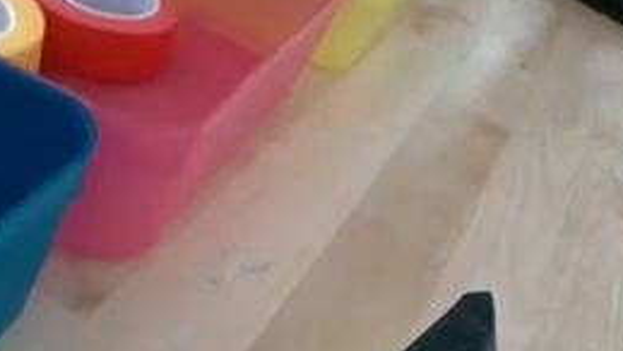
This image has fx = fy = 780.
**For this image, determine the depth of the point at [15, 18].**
12.7 inches

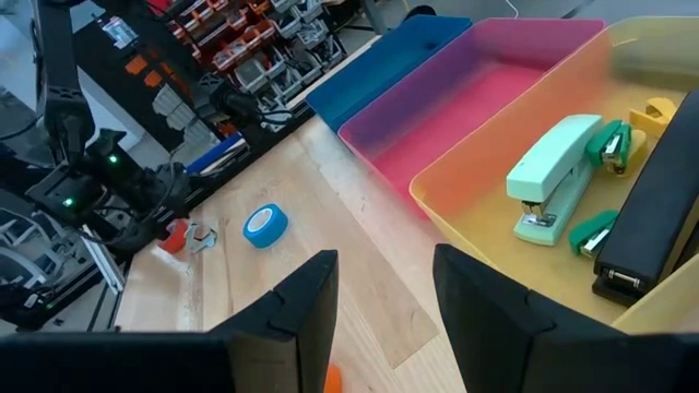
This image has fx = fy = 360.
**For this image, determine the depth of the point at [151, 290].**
23.0 inches

